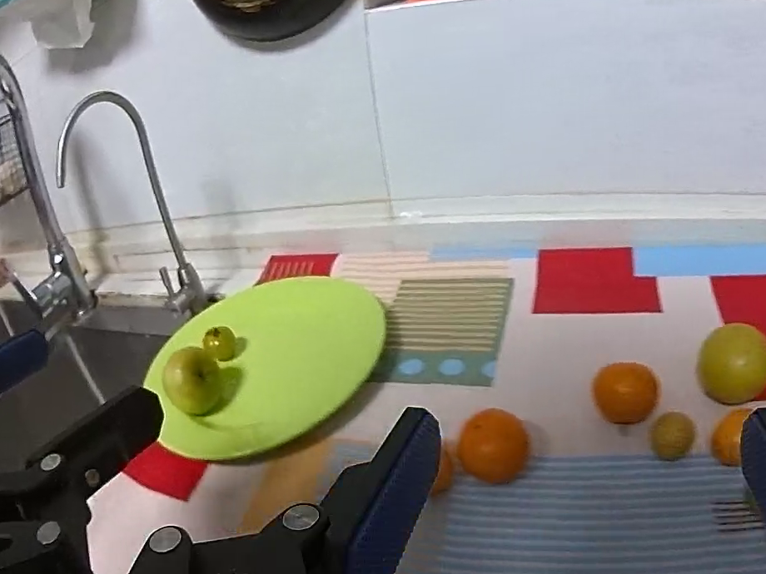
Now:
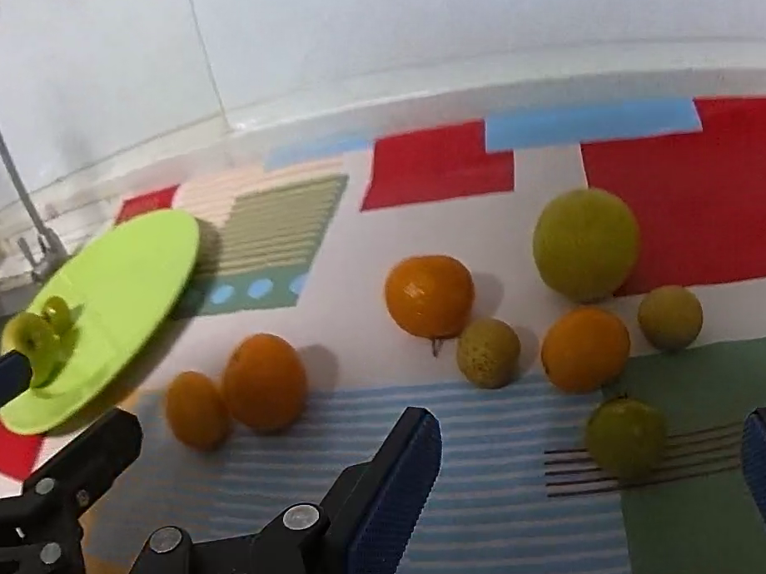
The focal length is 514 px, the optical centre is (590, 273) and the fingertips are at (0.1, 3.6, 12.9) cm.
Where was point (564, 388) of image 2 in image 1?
[726, 462]
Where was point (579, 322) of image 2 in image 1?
[742, 418]
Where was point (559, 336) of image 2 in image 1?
[725, 428]
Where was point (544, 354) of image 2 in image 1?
[715, 440]
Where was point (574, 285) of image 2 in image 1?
[729, 393]
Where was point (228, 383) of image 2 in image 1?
[463, 444]
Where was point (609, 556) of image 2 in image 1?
[760, 569]
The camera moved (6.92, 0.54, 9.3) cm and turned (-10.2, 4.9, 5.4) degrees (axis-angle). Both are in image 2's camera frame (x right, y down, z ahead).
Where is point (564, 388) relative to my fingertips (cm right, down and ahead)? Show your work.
In image 1: (726, 462)
Lens distortion: too large to triangulate
Depth by eye ≈ 19.4 cm
Right of the camera = (x − centre x) × depth ÷ focal length = (564 − 590) × 19.4 ÷ 514 = -1.0 cm
Down from the camera = (y − centre y) × depth ÷ focal length = (388 − 273) × 19.4 ÷ 514 = 4.3 cm
Offset = (right, down, depth) − fingertips = (-1.0, 4.3, 19.4) − (0.1, 3.6, 12.9) = (-1.1, 0.7, 6.5) cm
Between the fingers? no
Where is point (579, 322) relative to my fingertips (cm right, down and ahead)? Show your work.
In image 1: (742, 418)
Lens distortion: too large to triangulate
Depth by eye ≈ 19.2 cm
Right of the camera = (x − centre x) × depth ÷ focal length = (579 − 590) × 19.2 ÷ 514 = -0.4 cm
Down from the camera = (y − centre y) × depth ÷ focal length = (322 − 273) × 19.2 ÷ 514 = 1.8 cm
Offset = (right, down, depth) − fingertips = (-0.4, 1.8, 19.2) − (0.1, 3.6, 12.9) = (-0.5, -1.8, 6.3) cm
Between the fingers? no
